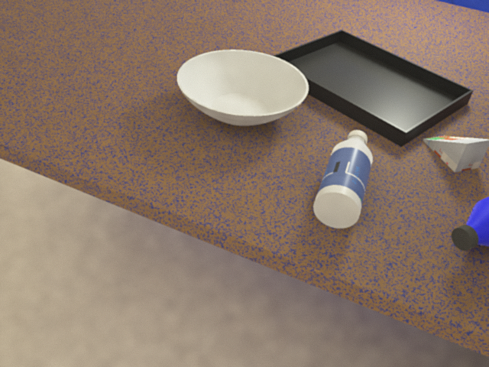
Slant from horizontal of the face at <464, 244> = 90 deg
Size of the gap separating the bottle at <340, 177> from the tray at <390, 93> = 7.3 centimetres
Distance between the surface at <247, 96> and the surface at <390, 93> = 27.1 centimetres
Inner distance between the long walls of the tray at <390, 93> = 21.9 centimetres
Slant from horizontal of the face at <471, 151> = 90 deg
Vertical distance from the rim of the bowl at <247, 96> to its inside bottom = 5.5 centimetres
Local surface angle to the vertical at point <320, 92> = 0 deg
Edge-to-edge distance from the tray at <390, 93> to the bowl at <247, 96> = 3.8 centimetres
